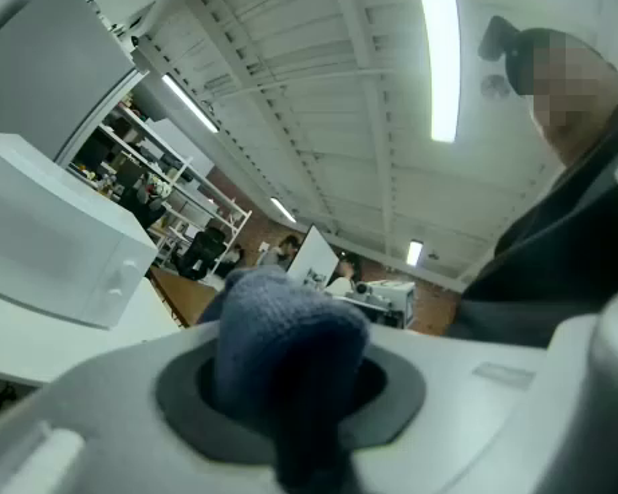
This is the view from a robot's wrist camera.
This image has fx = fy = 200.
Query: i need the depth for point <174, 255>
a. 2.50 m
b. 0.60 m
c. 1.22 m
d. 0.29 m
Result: a. 2.50 m
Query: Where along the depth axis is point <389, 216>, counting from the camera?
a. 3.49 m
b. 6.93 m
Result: a. 3.49 m
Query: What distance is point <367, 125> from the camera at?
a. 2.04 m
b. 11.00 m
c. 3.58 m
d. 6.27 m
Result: a. 2.04 m
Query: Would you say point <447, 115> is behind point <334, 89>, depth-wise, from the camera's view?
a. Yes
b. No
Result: b. No
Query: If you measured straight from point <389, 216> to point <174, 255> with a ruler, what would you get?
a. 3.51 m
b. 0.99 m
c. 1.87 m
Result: a. 3.51 m
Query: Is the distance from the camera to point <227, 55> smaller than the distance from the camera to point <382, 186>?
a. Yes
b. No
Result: a. Yes
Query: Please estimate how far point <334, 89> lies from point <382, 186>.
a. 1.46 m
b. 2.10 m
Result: a. 1.46 m
